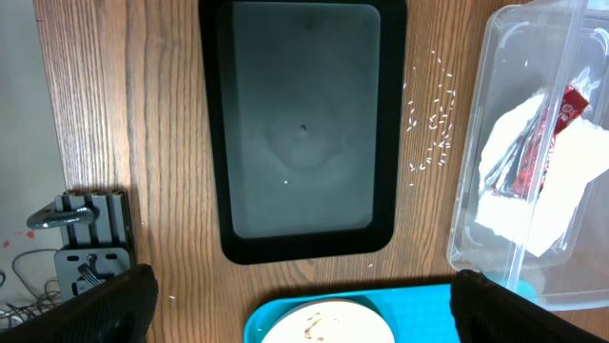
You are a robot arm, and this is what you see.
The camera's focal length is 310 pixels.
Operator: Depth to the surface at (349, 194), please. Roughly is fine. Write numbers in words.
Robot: thirty-six centimetres
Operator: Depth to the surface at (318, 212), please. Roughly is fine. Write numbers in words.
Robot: thirty-six centimetres
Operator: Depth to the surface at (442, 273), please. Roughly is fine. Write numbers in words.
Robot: forty-two centimetres
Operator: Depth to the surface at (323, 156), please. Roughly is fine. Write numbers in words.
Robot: thirty-five centimetres
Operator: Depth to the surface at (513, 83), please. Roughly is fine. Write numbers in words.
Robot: thirty-five centimetres
